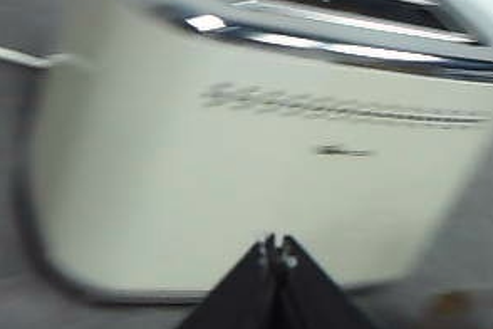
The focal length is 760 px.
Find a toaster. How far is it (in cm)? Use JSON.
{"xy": [254, 81], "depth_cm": 33.3}
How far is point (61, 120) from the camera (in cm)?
38.9
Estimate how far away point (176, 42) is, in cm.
31.7
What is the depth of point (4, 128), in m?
0.501
